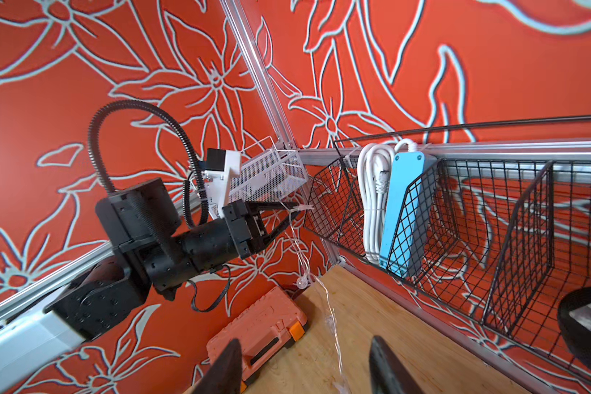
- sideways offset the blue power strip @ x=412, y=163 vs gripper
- Estimate: 13.9 centimetres to the right.
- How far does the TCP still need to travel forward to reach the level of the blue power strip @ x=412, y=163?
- About 25.8 centimetres along the axis.
